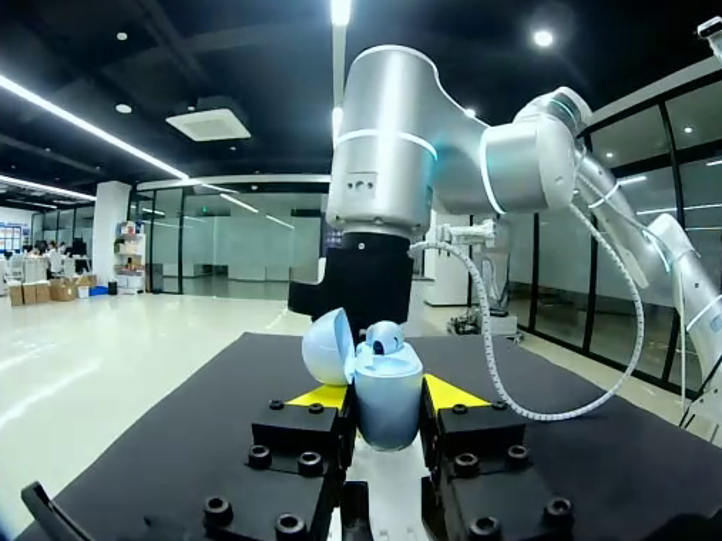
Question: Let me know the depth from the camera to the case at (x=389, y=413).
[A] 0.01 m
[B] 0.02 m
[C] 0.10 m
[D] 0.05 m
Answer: C

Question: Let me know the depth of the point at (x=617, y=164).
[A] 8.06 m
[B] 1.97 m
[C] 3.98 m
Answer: B

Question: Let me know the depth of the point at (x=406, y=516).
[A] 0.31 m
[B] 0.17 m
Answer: B

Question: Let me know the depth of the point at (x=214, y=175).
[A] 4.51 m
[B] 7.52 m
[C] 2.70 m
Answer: A

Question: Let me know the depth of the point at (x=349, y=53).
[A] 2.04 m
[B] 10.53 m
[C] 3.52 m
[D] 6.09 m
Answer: A

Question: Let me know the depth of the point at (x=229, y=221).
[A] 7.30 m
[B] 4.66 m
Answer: B

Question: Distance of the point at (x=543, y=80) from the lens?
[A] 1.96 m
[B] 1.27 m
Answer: A

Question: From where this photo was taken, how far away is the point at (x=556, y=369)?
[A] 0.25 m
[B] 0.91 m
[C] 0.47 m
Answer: C

